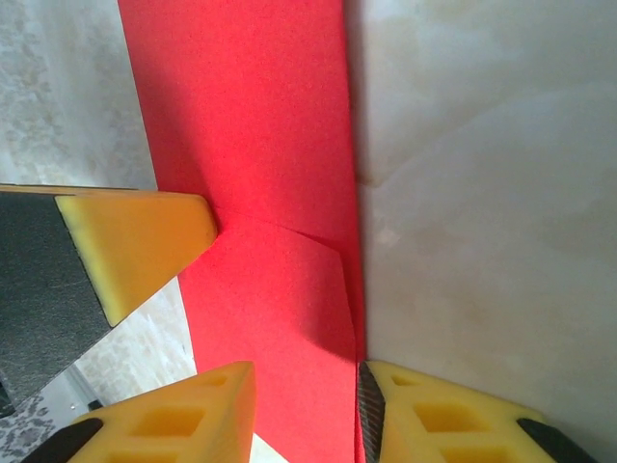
<question>Is the red sheet at <241, 79> leftwards compared to the claw?</question>
<answer>yes</answer>
<question>Report the distance the red sheet at <241, 79> lies ahead of the fingertips along the gripper's heading.</question>
<answer>1.2 inches</answer>
<question>camera view, up or down, to get the fingers pointed at the red sheet at <241, 79></question>
<answer>up</answer>
